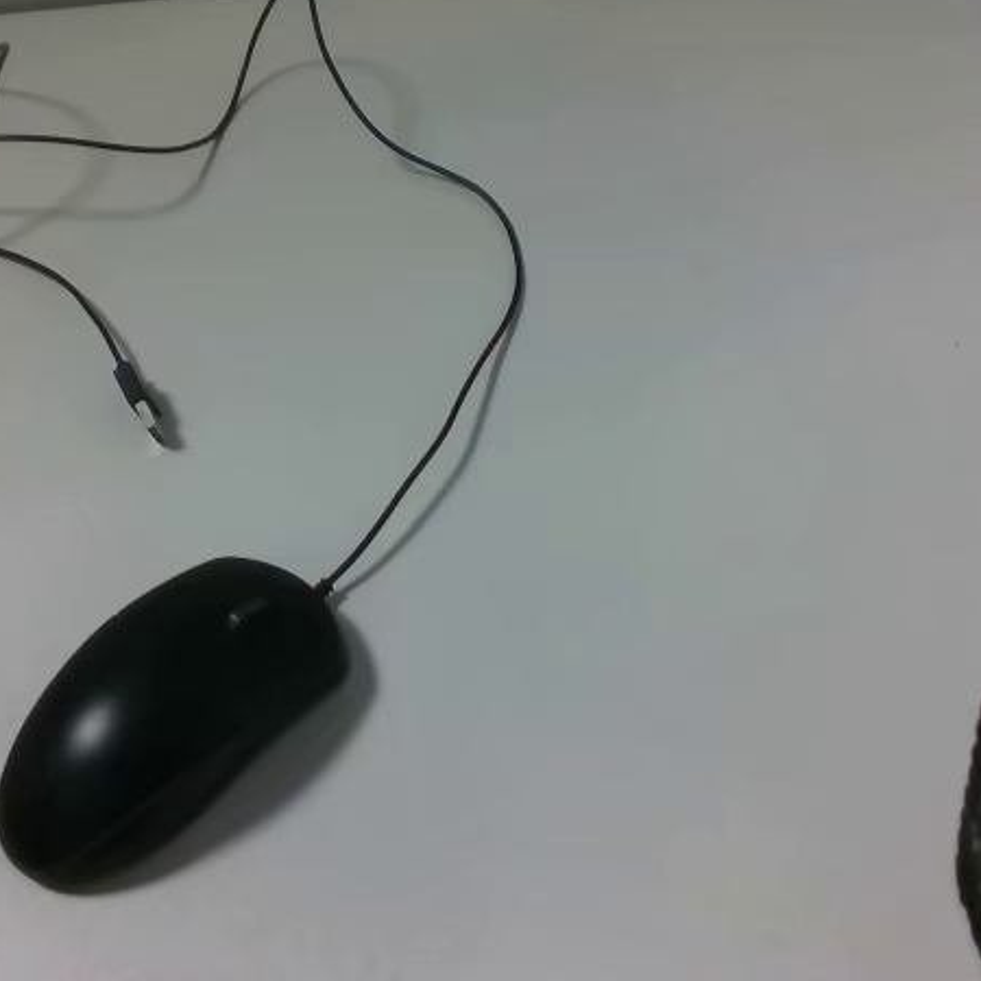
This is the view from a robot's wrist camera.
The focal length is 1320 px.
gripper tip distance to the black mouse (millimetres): 260
